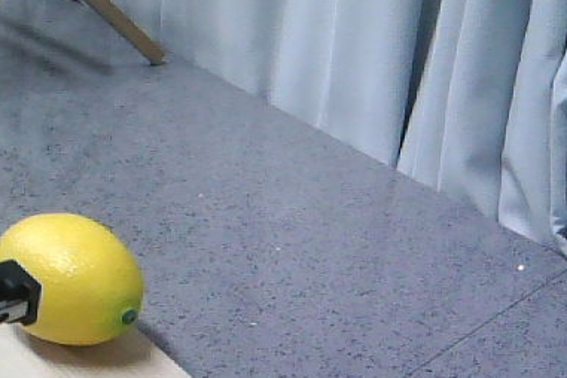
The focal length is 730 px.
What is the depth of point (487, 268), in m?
0.575
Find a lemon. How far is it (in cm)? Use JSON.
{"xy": [88, 274], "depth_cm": 35.8}
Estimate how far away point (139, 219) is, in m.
0.550
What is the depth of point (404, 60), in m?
0.676
